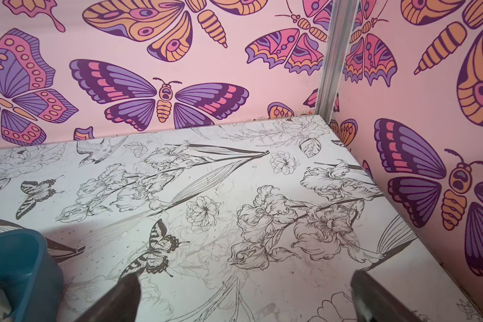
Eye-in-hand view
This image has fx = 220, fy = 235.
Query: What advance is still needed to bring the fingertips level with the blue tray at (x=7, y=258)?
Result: approx. 121 mm
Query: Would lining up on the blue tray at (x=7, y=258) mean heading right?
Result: no
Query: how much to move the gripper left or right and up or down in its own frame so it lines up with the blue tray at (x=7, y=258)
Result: left 291 mm, down 125 mm
